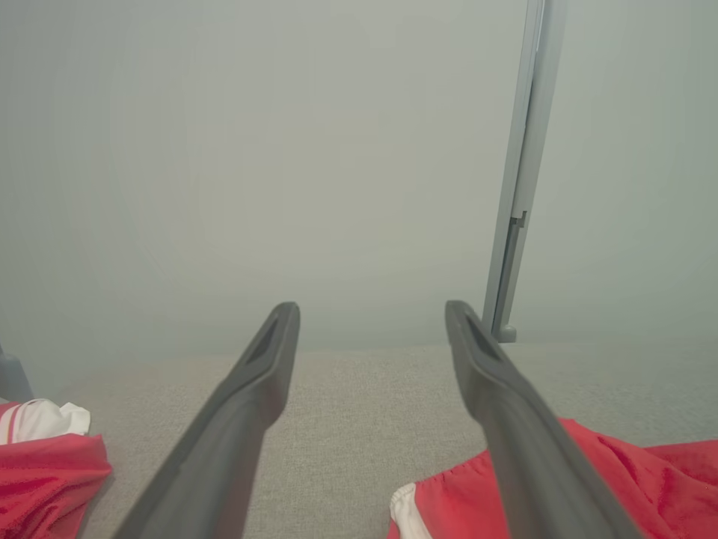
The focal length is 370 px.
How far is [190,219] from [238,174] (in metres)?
0.120

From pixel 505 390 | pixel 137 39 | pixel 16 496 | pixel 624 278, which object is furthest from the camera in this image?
pixel 624 278

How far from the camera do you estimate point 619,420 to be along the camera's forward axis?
0.342 metres

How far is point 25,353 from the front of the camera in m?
0.719

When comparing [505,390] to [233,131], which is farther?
[233,131]

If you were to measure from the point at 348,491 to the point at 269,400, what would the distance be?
0.245 meters

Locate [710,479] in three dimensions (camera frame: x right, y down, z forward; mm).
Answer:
(237, 142, 218)

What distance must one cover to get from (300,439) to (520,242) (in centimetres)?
62.9

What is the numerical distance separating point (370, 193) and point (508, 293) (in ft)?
1.281

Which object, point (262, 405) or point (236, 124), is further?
point (236, 124)

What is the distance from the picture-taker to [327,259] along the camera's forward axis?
2.388 ft

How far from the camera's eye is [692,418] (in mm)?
343

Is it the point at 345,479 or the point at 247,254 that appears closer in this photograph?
the point at 345,479

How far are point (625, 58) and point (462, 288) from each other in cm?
53.2

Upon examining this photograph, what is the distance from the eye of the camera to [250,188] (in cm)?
66.9

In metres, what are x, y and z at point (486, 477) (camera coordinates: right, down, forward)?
(0.083, 0.135, 0.226)

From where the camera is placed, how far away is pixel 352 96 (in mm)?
639

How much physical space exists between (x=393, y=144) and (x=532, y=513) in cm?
67.3

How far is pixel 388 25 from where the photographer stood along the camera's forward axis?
0.609m

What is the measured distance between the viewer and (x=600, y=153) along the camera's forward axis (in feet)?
2.347

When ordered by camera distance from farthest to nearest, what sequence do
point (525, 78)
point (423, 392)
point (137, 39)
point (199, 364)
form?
point (525, 78), point (137, 39), point (199, 364), point (423, 392)

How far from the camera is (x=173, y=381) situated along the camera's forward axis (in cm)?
43.6

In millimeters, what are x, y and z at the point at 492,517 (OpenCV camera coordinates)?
(77, 144, 200)
